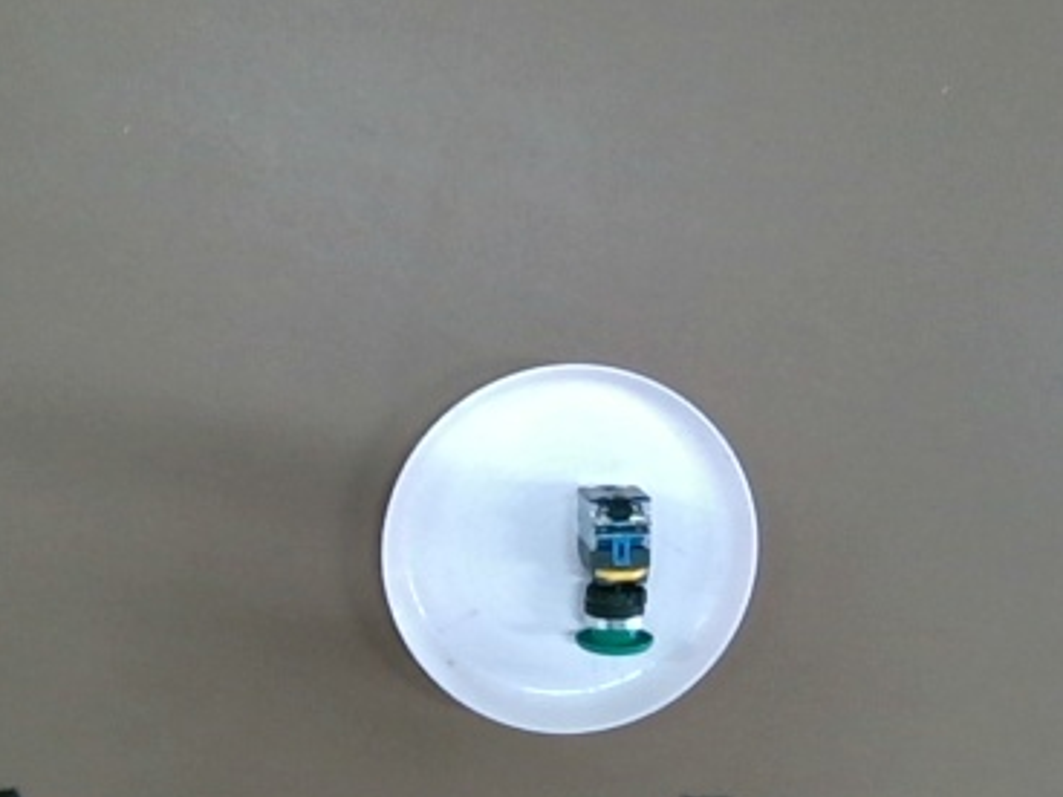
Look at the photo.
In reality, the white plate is 0.183 metres wide.
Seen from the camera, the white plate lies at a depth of 0.555 metres.
